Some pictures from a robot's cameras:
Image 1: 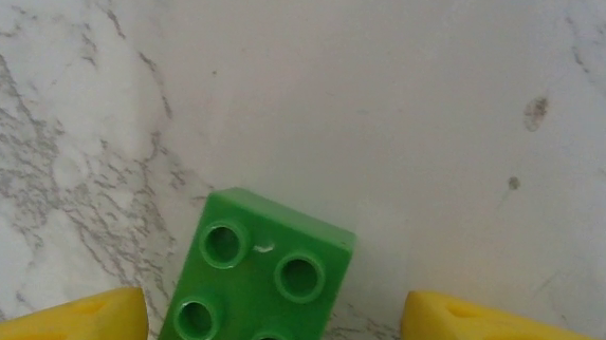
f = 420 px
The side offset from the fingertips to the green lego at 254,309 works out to 0.4 centimetres to the left.
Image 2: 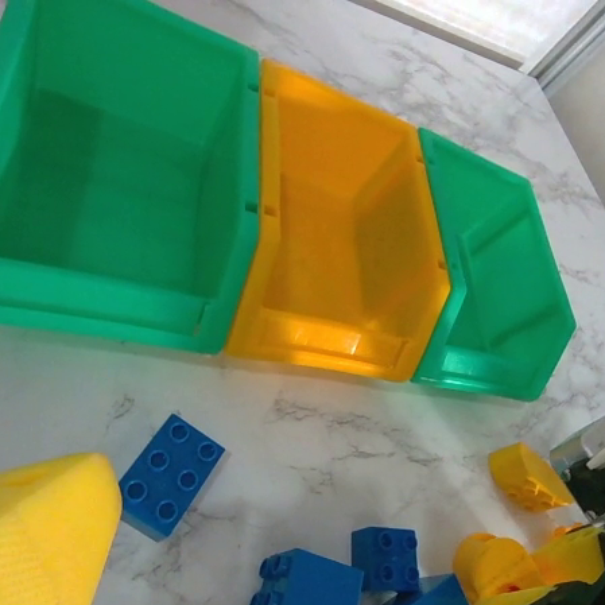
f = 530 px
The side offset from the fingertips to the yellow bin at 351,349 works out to 1.8 centimetres to the left.
